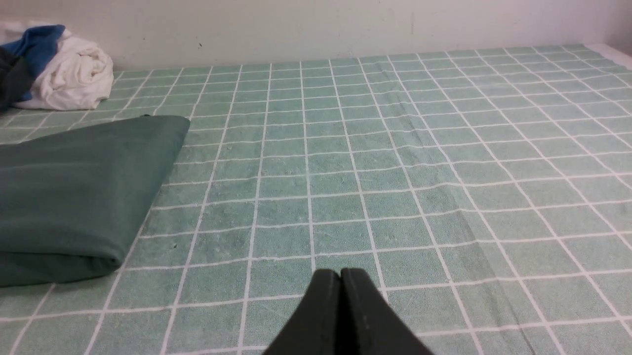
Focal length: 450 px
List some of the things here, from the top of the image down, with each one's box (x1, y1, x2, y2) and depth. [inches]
white cloth: [0, 20, 53, 44]; 26.8 in
blue cloth: [0, 25, 65, 101]; 25.6 in
white cloth: [14, 30, 114, 110]; 25.5 in
black cloth: [0, 47, 35, 112]; 23.5 in
dark green folded cloth: [0, 116, 190, 286]; 13.0 in

